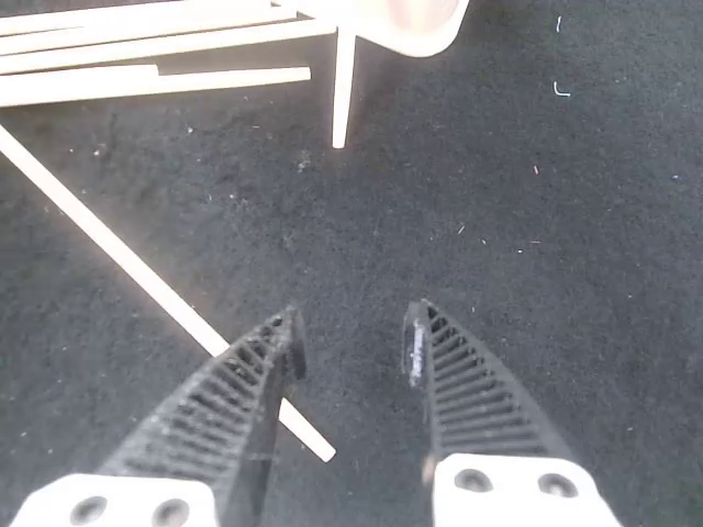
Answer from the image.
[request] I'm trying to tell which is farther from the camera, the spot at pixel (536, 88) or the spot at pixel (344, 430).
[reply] Out of the spot at pixel (536, 88) and the spot at pixel (344, 430), the one further from the camera is the spot at pixel (536, 88).
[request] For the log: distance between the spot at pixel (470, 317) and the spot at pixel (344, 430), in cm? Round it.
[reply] Taking depth into account, the spot at pixel (470, 317) and the spot at pixel (344, 430) are 3 centimetres apart.
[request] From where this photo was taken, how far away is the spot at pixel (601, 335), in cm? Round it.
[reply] The spot at pixel (601, 335) is at a depth of 10 centimetres.
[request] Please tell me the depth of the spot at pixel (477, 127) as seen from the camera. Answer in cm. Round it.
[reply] The spot at pixel (477, 127) appears at a camera distance of 11 centimetres.
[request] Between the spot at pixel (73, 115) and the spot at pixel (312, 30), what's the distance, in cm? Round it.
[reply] A straight line from the spot at pixel (73, 115) to the spot at pixel (312, 30) would be 5 centimetres long.
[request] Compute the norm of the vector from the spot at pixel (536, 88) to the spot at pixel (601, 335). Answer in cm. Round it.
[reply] In the real scene, the spot at pixel (536, 88) and the spot at pixel (601, 335) are separated by 6 centimetres, point to point.
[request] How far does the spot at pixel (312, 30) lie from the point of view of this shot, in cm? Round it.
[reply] Looking through the camera, the spot at pixel (312, 30) is about 11 centimetres away.
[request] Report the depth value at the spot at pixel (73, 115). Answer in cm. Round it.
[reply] From where the picture was taken, the spot at pixel (73, 115) is about 10 centimetres away.
